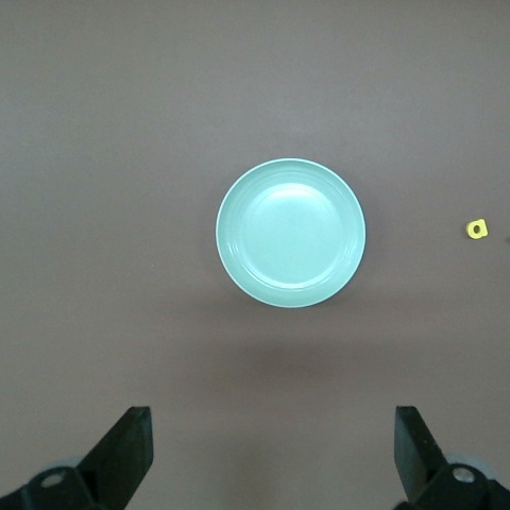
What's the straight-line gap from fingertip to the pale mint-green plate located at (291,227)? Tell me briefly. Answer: 16.1 inches away.
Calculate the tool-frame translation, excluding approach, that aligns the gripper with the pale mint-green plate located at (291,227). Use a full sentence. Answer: It's 0.1 inches left and 2.8 inches up in the gripper's frame.
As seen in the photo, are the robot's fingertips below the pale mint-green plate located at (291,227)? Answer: Yes.
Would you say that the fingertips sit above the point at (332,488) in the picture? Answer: Yes.
